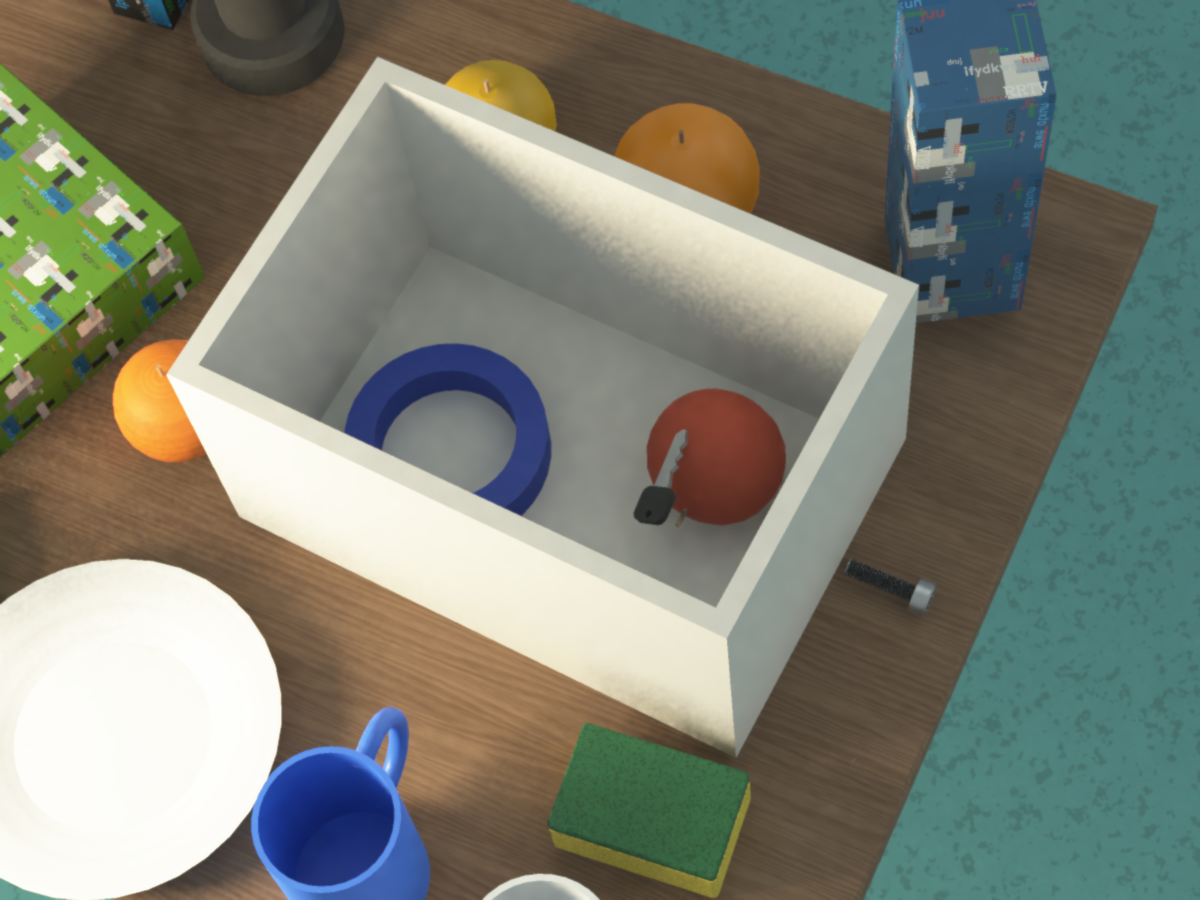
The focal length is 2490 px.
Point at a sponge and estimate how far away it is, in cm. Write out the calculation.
Location: (650, 809)
Edges: (562, 781), (737, 837)
Apparent size = √((737 − 562)² + (837 − 781)²) = 184 px
Physical size ≈ 9.0 cm
Distance from the camera = focal length × physical size ÷ apparent size = 2490 × 9.0 ÷ 184 = 121.8 cm
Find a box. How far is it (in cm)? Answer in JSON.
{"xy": [967, 151], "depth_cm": 120.4}
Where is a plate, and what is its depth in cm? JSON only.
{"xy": [127, 727], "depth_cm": 129.0}
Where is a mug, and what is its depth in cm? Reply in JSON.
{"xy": [343, 822], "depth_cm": 126.0}
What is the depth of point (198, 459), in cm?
135.8
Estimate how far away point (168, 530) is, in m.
1.34
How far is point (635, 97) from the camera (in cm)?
143.6
